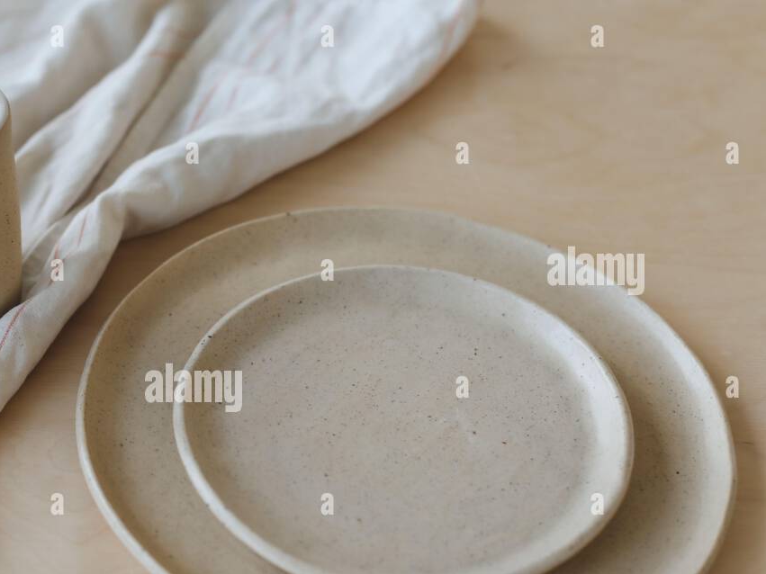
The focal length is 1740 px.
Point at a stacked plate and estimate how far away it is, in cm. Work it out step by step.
Pixel: (404, 447)
Endpoints: (81, 381), (727, 513)
Apparent size = sqrt((727 - 81)^2 + (513 - 381)^2) = 659 px
Actual size: about 26.4 cm
Distance = focal length * actual size / apparent size = 1740 * 26.4 / 659 = 69.7 cm
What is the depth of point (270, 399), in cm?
71.9
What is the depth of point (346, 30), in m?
0.907
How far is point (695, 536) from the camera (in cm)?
66.2
